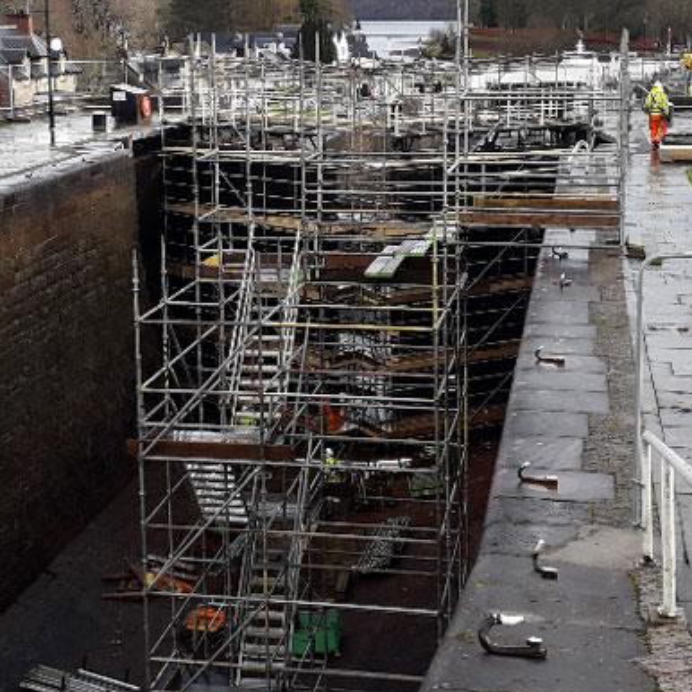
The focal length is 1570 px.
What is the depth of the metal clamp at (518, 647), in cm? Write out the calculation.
Endpoints: (476, 633), (545, 642)
Real span ≈ 26.9 cm
Apparent span = √((545 − 476)² + (642 − 633)²) = 70 px
Distance from the camera = focal length × real span ÷ apparent span = 1570 × 26.9 ÷ 70 = 603.3 cm
